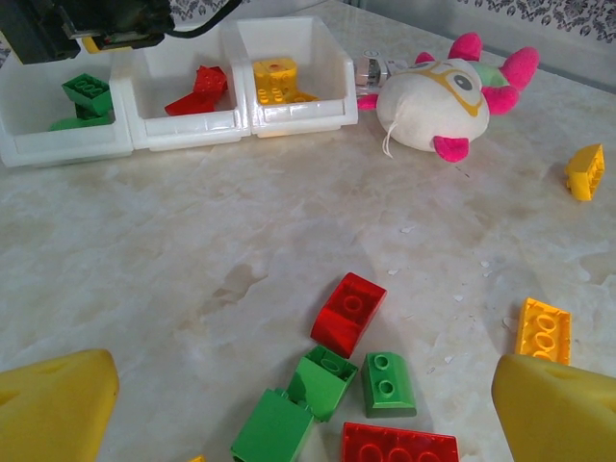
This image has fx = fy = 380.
<question>From the camera's view, does putting your hand on the left side of the green brick at pixel x=323, y=375 and pushing move the green brick at pixel x=323, y=375 toward the orange lego at pixel x=584, y=170?</question>
<answer>yes</answer>
<question>When the orange lego at pixel x=584, y=170 and the red lego at pixel x=349, y=310 are slid together sideways, which edge of the orange lego at pixel x=584, y=170 makes contact, left or right?</question>
<answer>left</answer>
<question>With zero at the image's left edge, would a horizontal ruler reading at the small orange plastic brick at pixel x=544, y=331 exceed one at the red lego at pixel x=349, y=310?</question>
<answer>yes</answer>
